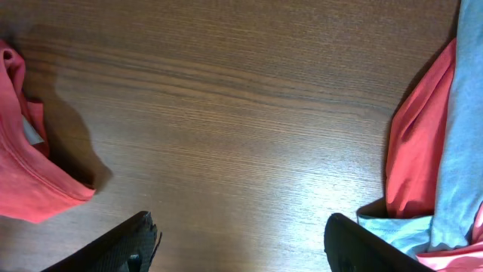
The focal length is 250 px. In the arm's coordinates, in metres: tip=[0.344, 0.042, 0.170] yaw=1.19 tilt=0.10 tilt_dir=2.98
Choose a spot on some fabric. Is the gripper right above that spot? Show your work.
Fabric: at (41, 191)
Going straight down, the gripper lands at: (243, 114)
Gap right in the image: about -0.229 m
Gap up in the image: about -0.084 m
Image right, in the arm's axes = (cos(yaw), sin(yaw)) = (cos(1.19), sin(1.19)) = (0.372, 0.928)
Image up, in the arm's axes = (-sin(yaw), cos(yaw)) = (-0.928, 0.372)
Move = gap right * image right + gap up * image up = -0.229 * (0.372, 0.928) + (-0.084) * (-0.928, 0.372) = (-0.007, -0.244) m
Goal = tip + move = (0.344, 0.042) + (-0.007, -0.244) = (0.337, -0.202) m
Length of the move = sqrt((-0.007)^2 + (-0.244)^2) = 0.244 m
Lined up (within 0.02 m)? 0.244 >= 0.02, so no
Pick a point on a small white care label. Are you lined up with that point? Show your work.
Small white care label: at (32, 136)
Going straight down, the gripper lands at: (243, 114)
Gap right in the image: about -0.231 m
Gap up in the image: about -0.023 m
Image right, in the arm's axes = (cos(yaw), sin(yaw)) = (cos(1.19), sin(1.19)) = (0.372, 0.928)
Image up, in the arm's axes = (-sin(yaw), cos(yaw)) = (-0.928, 0.372)
Move = gap right * image right + gap up * image up = -0.231 * (0.372, 0.928) + (-0.023) * (-0.928, 0.372) = (-0.065, -0.223) m
Goal = tip + move = (0.344, 0.042) + (-0.065, -0.223) = (0.279, -0.181) m
Length of the move = sqrt((-0.065)^2 + (-0.223)^2) = 0.232 m
Lined up (within 0.02 m)? 0.232 >= 0.02, so no
